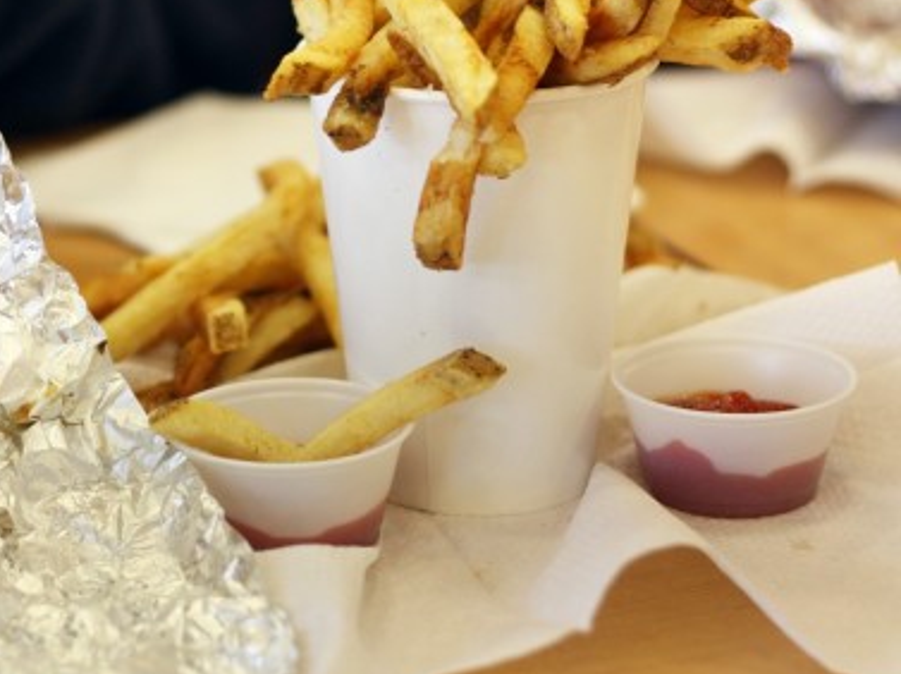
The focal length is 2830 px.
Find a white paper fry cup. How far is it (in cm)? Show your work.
Location: (495, 290)
Endpoints: (486, 510), (543, 89)
Size in the image = √((543 − 486)² + (510 − 89)²) = 425 px
Physical size ≈ 11.5 cm
Distance from the camera = focal length × physical size ÷ size in the image = 2830 × 11.5 ÷ 425 = 76.6 cm
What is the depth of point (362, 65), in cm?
72.2
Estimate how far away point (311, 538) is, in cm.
75.0
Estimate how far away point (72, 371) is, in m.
0.78
